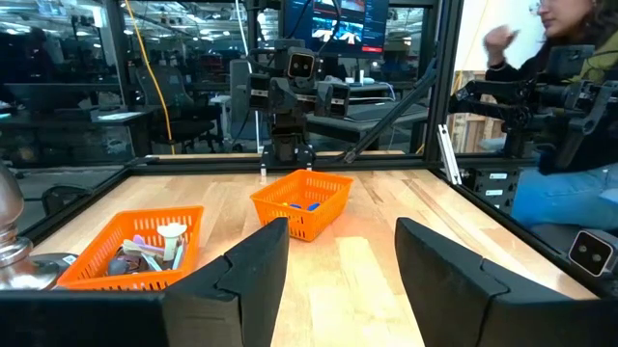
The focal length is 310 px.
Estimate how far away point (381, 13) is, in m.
1.424
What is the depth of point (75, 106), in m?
2.158
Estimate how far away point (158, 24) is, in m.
2.963
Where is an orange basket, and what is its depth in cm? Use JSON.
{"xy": [305, 188], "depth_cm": 59.9}
